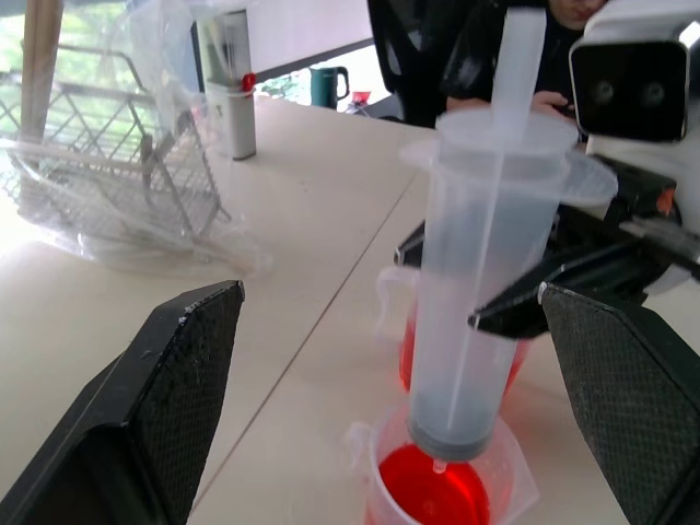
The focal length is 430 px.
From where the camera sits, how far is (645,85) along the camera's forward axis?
144mm

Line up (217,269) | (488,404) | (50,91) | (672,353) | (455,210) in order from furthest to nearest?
(217,269)
(50,91)
(488,404)
(455,210)
(672,353)

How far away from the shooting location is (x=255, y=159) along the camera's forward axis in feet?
2.030

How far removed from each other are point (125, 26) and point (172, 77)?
0.045 meters

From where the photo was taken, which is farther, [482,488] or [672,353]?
[482,488]

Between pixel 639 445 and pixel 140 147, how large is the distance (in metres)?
0.348

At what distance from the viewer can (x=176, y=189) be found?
0.364 meters

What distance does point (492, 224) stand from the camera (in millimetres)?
126

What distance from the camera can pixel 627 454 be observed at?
6.8 cm

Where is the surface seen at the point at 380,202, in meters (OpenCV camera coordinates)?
(0.037, -0.079, 0.549)

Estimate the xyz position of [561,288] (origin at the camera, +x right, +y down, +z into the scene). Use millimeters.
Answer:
(46, 5, 93)

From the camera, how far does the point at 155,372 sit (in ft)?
0.205

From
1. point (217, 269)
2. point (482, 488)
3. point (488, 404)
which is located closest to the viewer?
point (488, 404)

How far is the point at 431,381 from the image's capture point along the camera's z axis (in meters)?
0.170

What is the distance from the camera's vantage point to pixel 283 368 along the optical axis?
1.124 ft

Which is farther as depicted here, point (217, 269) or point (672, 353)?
point (217, 269)

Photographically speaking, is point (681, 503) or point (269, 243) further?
point (269, 243)

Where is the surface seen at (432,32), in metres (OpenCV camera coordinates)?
(0.210, -0.600, 1.101)

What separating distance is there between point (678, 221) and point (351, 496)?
9.05 inches

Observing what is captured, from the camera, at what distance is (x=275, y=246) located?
1.511 ft

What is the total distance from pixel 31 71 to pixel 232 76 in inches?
10.72

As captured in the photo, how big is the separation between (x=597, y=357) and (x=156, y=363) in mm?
75

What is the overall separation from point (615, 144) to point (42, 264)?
47.2cm
